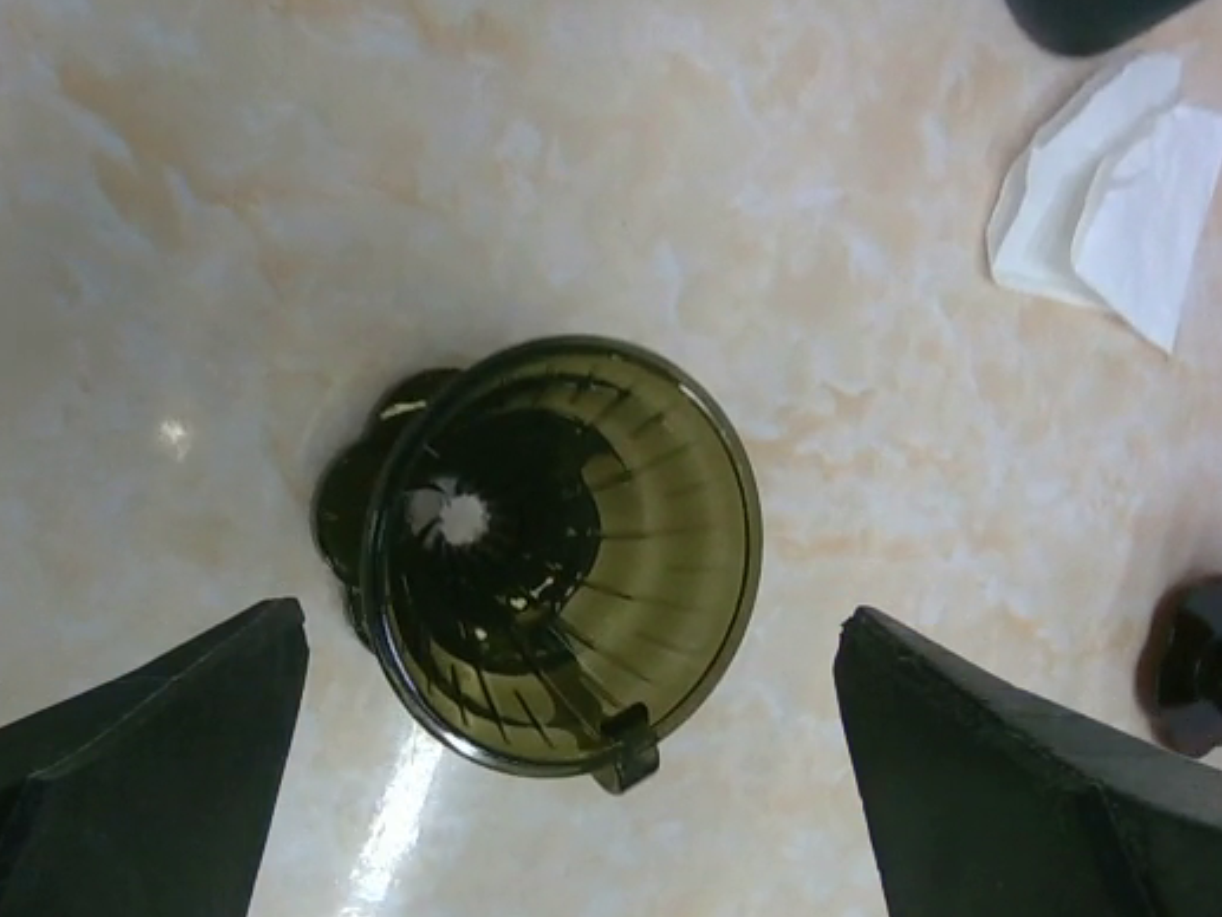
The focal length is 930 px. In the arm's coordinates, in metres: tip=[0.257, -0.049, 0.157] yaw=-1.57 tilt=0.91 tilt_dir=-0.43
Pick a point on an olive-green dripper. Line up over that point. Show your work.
Olive-green dripper: at (537, 523)
Where the gripper would land: (350, 549)
Gap right in the image ≈ 0.060 m
Gap up in the image ≈ 0.005 m
Image right, in the arm's axes = (cos(yaw), sin(yaw)) = (cos(-1.57), sin(-1.57)) = (0.001, -1.000)
Image up, in the arm's axes = (-sin(yaw), cos(yaw)) = (1.000, 0.001)
Move = gap right × image right + gap up × image up = 0.060 × (0.001, -1.000) + 0.005 × (1.000, 0.001) = (0.005, -0.060) m
New position = tip + move = (0.257, -0.049) + (0.005, -0.060) = (0.262, -0.109) m
Length of the move = √(0.005² + (-0.060)²) = 0.060 m
Lined up before the move (within 0.02 m)? 0.060 ≥ 0.02, so no
